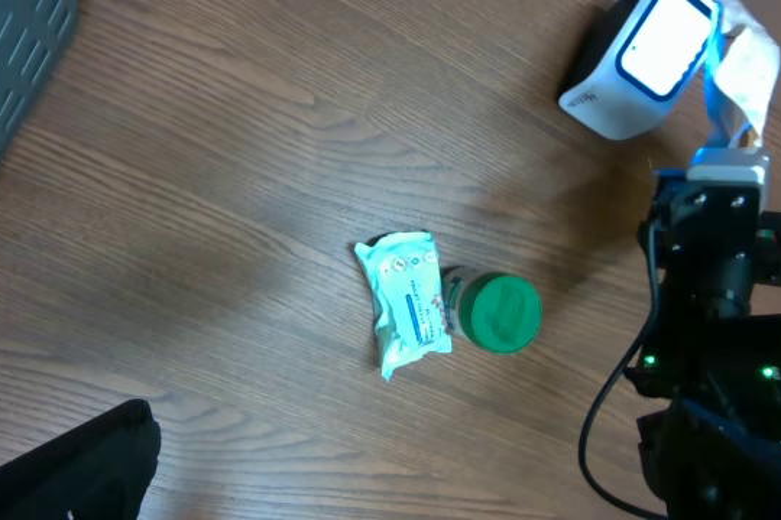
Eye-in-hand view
1. In the real world, how wide is the bottle?
Options: 0.036 m | 0.123 m | 0.054 m | 0.082 m
0.082 m
